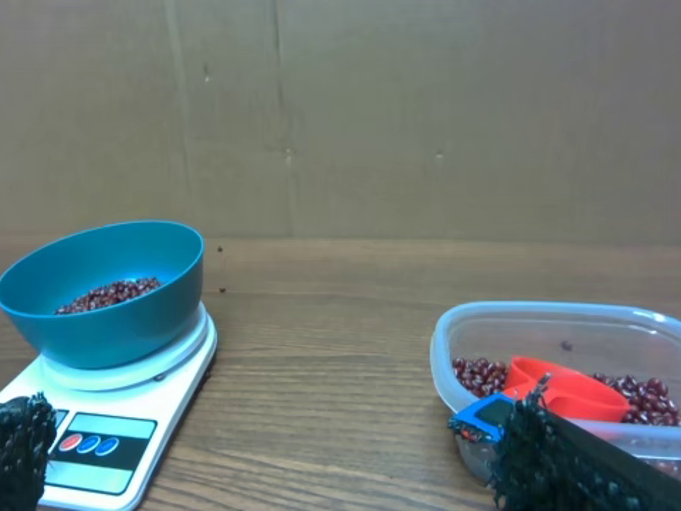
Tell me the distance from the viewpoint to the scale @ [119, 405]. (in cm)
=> 34.0 cm
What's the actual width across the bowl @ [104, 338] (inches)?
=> 5.4 in
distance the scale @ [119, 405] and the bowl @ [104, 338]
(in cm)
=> 5.5 cm
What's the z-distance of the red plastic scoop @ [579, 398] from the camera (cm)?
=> 27.9 cm
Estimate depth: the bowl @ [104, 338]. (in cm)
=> 32.5 cm
